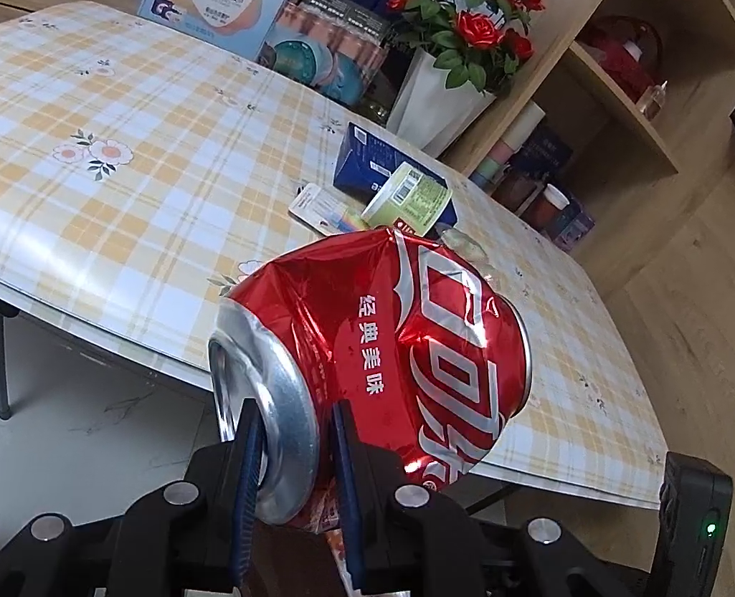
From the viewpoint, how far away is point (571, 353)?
1.884 feet

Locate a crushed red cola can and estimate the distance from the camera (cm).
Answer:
(391,352), 12.8 cm

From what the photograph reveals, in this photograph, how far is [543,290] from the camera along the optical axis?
0.66m

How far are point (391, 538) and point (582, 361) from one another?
0.60 m

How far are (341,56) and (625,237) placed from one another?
738 mm

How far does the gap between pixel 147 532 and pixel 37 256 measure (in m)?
0.24

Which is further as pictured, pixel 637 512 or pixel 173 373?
pixel 637 512

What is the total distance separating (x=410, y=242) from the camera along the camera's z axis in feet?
0.47

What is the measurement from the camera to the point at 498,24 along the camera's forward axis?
2.031ft

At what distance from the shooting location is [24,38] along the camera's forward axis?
347mm

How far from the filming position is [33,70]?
31.7 centimetres

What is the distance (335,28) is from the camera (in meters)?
0.65

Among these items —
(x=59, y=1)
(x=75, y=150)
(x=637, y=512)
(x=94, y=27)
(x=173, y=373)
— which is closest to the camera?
(x=173, y=373)

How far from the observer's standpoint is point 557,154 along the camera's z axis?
3.530ft

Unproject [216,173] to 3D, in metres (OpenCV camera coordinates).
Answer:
(-0.133, -0.114, 0.370)

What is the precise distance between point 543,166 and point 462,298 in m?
1.11

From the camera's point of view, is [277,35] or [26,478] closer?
[26,478]

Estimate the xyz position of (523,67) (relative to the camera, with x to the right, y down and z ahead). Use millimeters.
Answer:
(315, -434, 727)
